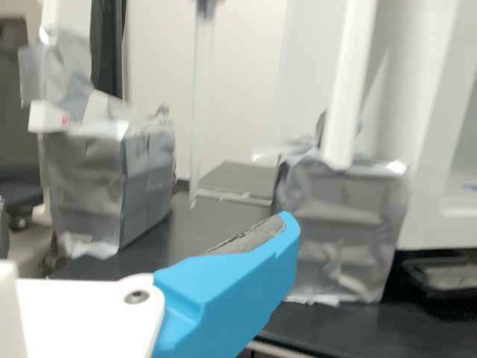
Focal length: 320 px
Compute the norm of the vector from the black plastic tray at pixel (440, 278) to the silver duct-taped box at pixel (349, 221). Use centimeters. around 9.1 cm
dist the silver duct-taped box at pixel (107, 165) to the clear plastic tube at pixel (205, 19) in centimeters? around 15.6 cm
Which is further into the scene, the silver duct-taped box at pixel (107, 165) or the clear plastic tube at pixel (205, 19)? the silver duct-taped box
